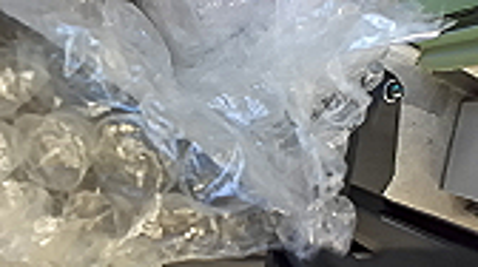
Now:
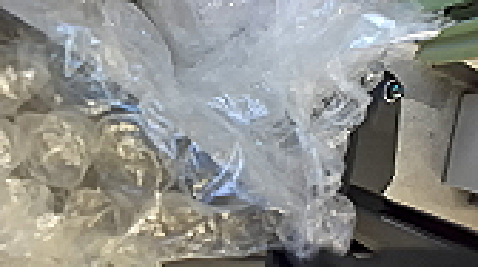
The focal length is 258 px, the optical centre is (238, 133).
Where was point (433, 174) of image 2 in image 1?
[431, 180]
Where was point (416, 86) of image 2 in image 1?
[416, 92]
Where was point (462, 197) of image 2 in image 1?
[459, 204]
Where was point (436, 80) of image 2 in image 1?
[436, 87]
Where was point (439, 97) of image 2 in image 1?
[439, 104]
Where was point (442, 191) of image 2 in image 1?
[439, 198]
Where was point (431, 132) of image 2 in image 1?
[429, 138]
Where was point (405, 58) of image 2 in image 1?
[405, 63]
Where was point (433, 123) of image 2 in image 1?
[433, 129]
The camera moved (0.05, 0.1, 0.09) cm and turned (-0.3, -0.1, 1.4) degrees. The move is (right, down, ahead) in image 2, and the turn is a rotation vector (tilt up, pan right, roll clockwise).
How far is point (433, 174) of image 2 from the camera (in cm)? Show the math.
Same point in image 1: (431, 180)
Lens distortion: small
Corrected for the turn = (431, 180) rotated by (0.3, 0.1, -1.4) degrees = (433, 174)
Disparity in x = 433 − 433 = 0 px, too small to triangulate
Estimated depth ≈ 119.0 cm
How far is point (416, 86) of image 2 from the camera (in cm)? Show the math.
Same point in image 1: (416, 92)
Lens distortion: small
Corrected for the turn = (416, 92) rotated by (0.3, 0.1, -1.4) degrees = (416, 86)
Disparity in x = 416 − 416 = 0 px, too small to triangulate
Estimated depth ≈ 108.6 cm
